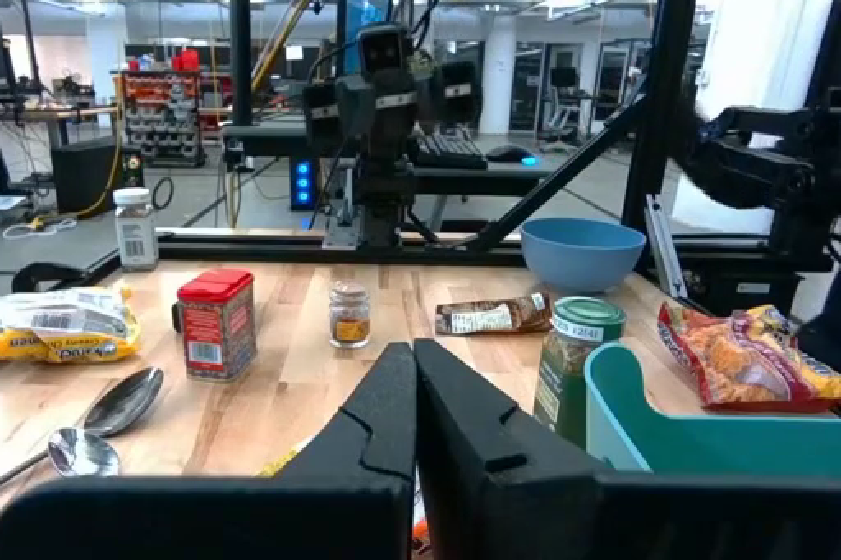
Which of the image's two halves, left or right, should you print if you want the ramen packet near (743, 360) out of the print?
Answer:
left
In the camera view, is neither 'the gripper is right of the ramen packet near (743, 360)' nor 'the ramen packet near (743, 360) is left of the gripper' false?
Answer:
no
